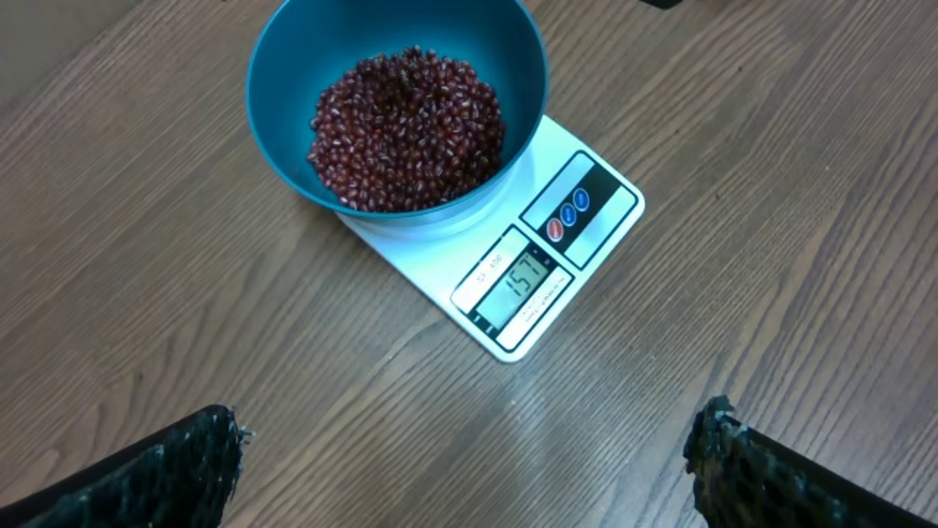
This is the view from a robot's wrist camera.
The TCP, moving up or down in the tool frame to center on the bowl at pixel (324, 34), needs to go 7.2 cm up.
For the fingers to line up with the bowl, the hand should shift 9.3 cm left.
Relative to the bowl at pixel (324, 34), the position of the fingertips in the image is lower.
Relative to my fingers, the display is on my right.
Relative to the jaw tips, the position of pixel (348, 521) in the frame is lower.
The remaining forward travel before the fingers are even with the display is 20.6 cm.
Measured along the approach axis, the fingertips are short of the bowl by 26.5 cm.
